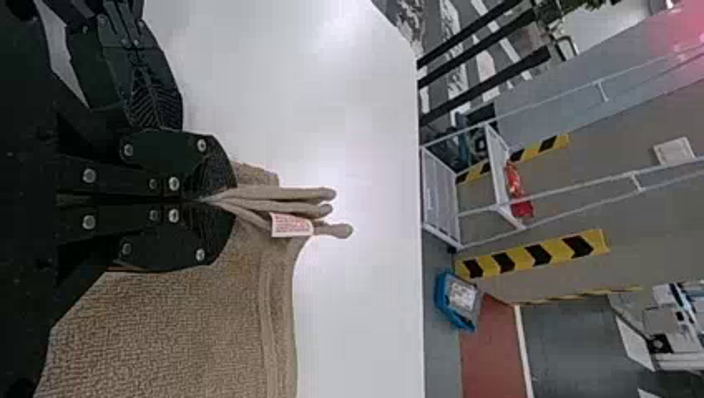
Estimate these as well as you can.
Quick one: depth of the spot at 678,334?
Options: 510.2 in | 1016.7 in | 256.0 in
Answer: 256.0 in
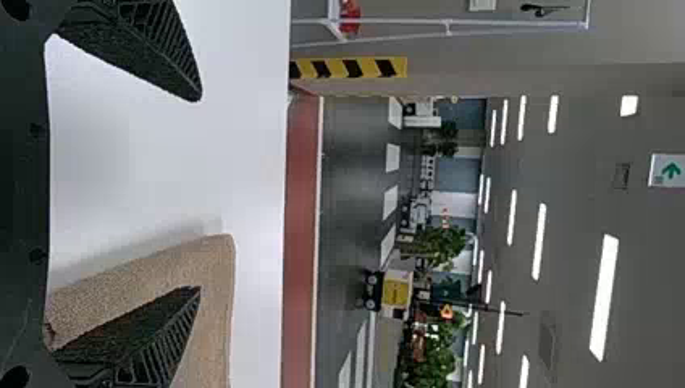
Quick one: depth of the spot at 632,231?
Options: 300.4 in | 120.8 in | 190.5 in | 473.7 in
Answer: 120.8 in
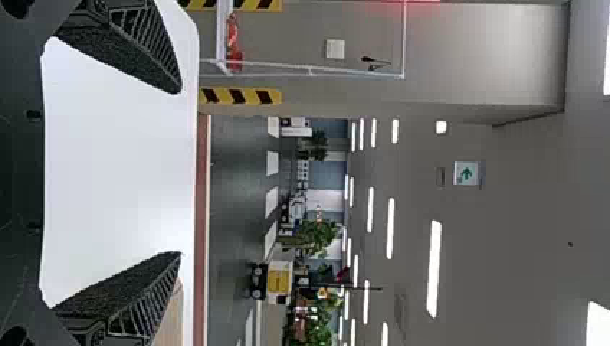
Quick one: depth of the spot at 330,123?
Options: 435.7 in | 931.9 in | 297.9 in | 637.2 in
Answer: 435.7 in
